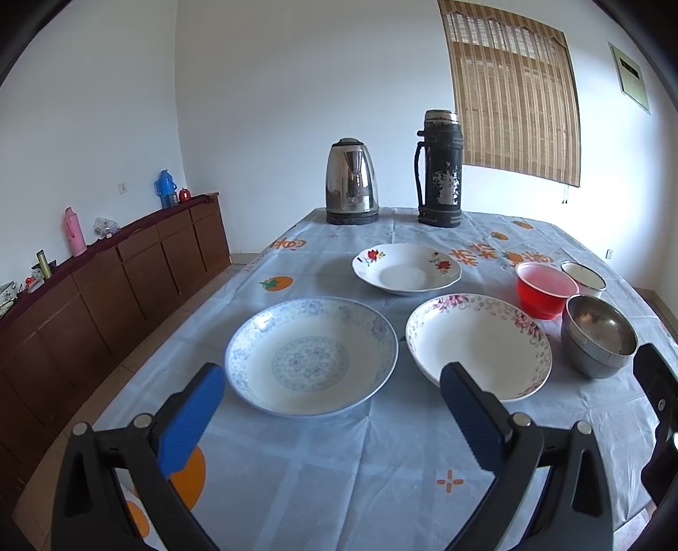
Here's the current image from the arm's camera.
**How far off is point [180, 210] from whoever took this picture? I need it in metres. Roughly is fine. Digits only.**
1.86

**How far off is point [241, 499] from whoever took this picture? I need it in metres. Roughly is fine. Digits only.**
0.13

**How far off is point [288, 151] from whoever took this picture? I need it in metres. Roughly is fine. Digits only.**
1.97

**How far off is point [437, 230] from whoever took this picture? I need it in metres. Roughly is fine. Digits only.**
0.66

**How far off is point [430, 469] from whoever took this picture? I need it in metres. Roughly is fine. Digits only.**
0.15

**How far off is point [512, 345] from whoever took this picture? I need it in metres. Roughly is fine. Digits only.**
0.26

